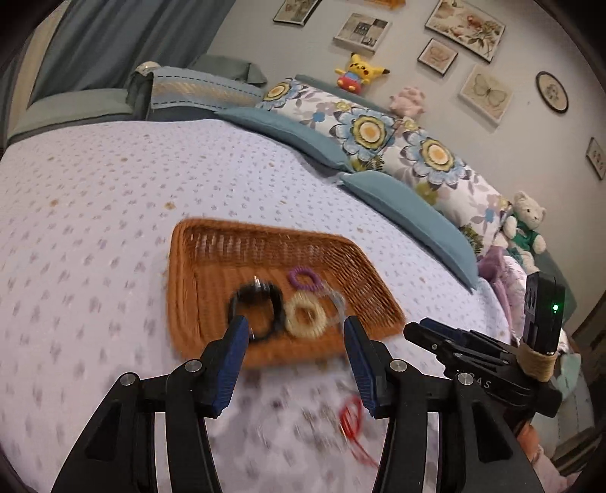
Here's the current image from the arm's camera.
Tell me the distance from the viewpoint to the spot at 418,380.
around 6.8 cm

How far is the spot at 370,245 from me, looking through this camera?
around 58.6 cm

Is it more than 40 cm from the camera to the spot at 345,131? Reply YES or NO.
YES

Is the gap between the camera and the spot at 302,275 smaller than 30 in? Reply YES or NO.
YES

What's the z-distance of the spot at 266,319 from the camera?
around 25.6 cm

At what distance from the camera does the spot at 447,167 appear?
around 79.5 cm

